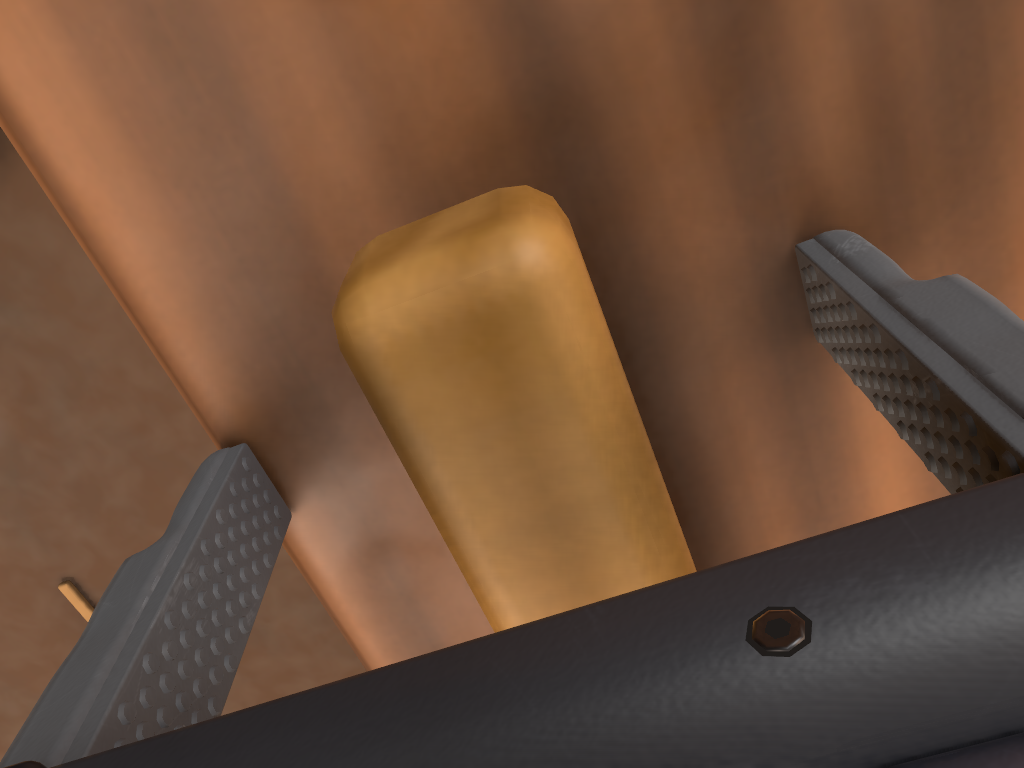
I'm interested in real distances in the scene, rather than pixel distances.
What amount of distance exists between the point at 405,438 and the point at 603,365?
2.9cm

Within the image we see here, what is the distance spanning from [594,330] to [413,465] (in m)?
0.032

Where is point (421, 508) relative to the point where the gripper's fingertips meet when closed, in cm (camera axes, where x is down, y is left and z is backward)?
(2.5, 2.1, -1.3)

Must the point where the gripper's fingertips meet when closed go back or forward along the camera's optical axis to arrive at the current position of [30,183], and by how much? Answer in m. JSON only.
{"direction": "forward", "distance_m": 0.595}

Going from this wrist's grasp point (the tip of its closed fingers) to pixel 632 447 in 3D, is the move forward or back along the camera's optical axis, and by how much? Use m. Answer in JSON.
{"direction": "back", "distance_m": 0.043}

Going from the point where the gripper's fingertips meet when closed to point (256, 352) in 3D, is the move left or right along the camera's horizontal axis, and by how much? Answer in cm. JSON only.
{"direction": "left", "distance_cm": 5.1}

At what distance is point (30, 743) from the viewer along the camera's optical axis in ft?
0.332

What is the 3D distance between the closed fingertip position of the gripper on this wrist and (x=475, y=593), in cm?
4.5

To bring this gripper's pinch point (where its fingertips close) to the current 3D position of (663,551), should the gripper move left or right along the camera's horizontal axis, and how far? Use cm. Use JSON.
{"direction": "right", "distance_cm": 2.1}

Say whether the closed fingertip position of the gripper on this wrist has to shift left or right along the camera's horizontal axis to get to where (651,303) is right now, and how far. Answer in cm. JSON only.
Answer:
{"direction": "right", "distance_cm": 2.4}

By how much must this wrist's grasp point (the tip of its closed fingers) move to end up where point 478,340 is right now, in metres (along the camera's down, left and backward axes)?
(-0.007, 0.006, 0.055)

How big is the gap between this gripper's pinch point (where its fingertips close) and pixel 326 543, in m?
0.057

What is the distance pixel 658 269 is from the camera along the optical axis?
145 millimetres

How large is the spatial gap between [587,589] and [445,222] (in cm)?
5.9

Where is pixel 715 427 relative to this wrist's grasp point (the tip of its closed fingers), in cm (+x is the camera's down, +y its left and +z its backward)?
(0.8, -3.9, -0.5)

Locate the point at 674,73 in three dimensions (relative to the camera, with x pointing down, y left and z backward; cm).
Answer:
(-5.0, -2.6, -12.9)

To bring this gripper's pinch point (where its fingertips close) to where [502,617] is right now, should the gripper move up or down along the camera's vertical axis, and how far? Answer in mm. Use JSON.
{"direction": "down", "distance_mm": 35}

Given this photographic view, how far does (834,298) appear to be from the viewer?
128mm

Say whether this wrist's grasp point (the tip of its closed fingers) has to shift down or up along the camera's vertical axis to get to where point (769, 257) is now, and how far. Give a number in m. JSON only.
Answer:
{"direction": "up", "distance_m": 0.024}

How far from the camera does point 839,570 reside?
61 millimetres
